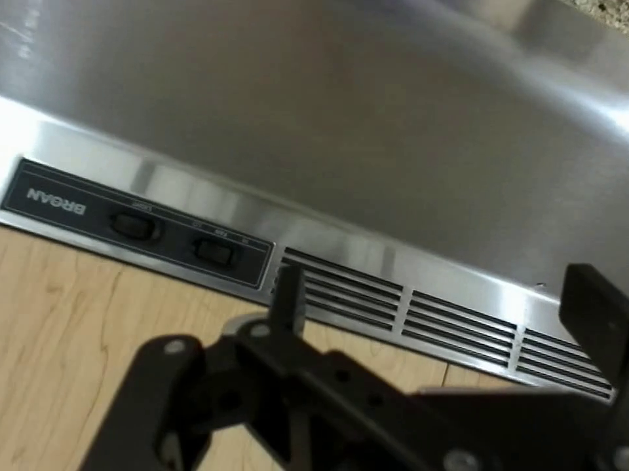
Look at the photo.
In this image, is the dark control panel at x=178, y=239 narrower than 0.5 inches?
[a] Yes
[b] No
[b]
